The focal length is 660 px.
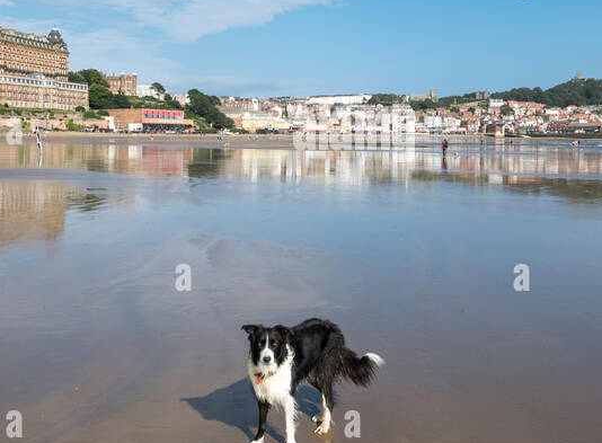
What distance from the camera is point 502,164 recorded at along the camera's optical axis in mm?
45534

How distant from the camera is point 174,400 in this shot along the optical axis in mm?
6171

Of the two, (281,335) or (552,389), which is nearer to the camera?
(281,335)

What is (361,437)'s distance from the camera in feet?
17.9

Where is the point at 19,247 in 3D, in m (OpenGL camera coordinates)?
(-5.30, -0.46, -13.21)

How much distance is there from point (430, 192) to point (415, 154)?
39.4 m

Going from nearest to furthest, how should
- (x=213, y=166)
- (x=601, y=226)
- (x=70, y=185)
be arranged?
(x=601, y=226) < (x=70, y=185) < (x=213, y=166)

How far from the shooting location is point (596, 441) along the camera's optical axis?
5157mm

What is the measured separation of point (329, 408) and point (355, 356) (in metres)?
0.48

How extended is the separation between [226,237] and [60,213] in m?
5.71

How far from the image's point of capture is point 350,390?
6.52 m

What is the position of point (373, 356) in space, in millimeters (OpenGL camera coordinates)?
(634, -1131, -5638)

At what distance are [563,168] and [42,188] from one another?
2975 cm

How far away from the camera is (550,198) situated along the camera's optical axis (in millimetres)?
22164

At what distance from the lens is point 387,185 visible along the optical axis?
2782 cm

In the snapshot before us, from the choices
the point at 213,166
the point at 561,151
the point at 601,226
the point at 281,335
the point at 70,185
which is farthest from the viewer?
the point at 561,151

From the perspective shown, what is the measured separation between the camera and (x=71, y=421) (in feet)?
18.9

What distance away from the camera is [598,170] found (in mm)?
37838

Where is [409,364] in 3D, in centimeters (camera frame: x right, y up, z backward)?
(117, -149, -700)

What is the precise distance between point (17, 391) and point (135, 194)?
58.0ft

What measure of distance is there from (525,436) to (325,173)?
1240 inches

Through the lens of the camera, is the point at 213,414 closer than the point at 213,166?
Yes

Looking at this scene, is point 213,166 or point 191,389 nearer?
point 191,389
